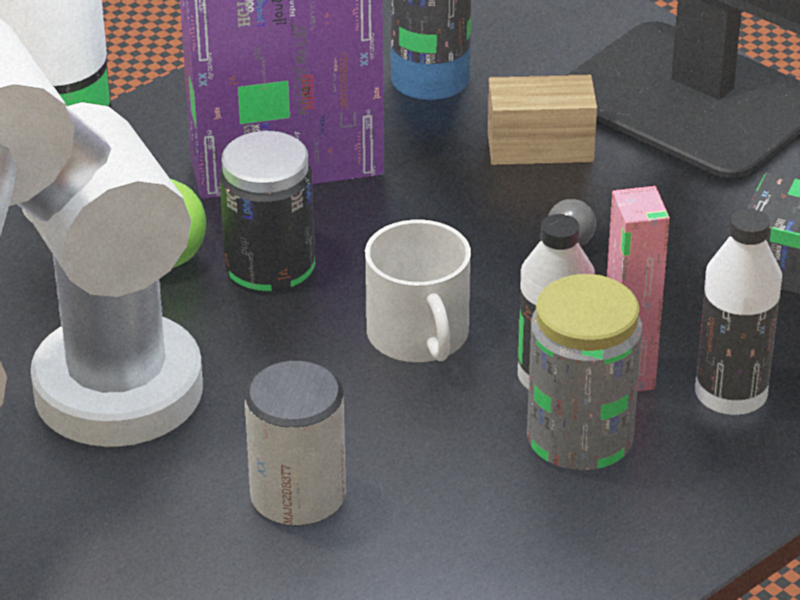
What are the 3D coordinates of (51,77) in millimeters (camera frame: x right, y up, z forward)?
(-293, 187, 2054)

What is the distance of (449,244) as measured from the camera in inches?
80.01

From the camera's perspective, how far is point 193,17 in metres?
2.07

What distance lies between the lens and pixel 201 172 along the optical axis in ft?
7.13

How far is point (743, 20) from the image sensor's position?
402.3 centimetres

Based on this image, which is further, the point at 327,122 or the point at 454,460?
the point at 327,122

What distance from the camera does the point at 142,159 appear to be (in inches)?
72.17

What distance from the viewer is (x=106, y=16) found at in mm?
4038

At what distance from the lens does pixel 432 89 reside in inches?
90.84

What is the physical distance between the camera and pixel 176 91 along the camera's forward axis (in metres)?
2.33

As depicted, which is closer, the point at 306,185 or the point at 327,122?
the point at 306,185

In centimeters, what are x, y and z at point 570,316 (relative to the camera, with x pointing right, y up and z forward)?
(12.9, -1.2, 184.6)

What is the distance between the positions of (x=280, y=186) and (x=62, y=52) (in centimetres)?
21.7

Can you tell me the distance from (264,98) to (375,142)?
117 mm

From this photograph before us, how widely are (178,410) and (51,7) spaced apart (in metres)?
0.35

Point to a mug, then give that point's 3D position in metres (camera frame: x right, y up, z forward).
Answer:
(417, 307), at (0.014, -0.006, 1.982)

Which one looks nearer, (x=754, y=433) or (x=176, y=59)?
(x=754, y=433)

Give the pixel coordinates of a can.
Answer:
(296,442)

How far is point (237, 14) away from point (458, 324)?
12.98 inches
